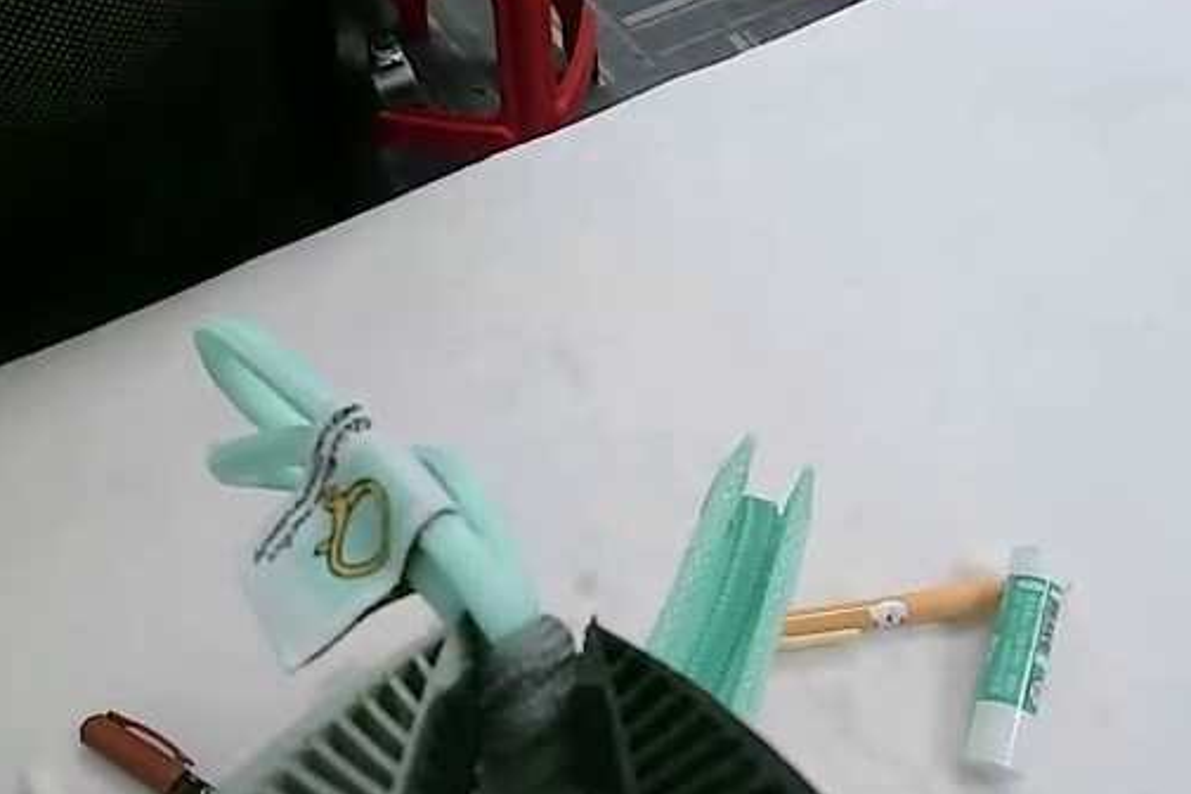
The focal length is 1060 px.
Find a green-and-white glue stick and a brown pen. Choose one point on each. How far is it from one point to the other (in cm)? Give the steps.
Green-and-white glue stick: pixel (1014, 674), depth ≈ 37.8 cm
Brown pen: pixel (147, 757), depth ≈ 38.8 cm
Offset in the image plane ≈ 31.2 cm
Depth offset = 38.8 − 37.8 = 1.0 cm
Straight-line distance = √(offset in the image plane² + depth offset²) = √(31.2² + 1.0²) = 31.2 cm
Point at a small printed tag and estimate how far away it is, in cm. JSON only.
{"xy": [327, 563], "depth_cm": 14.7}
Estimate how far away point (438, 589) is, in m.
0.137
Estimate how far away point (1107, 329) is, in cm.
47.5
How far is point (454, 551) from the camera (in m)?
0.135
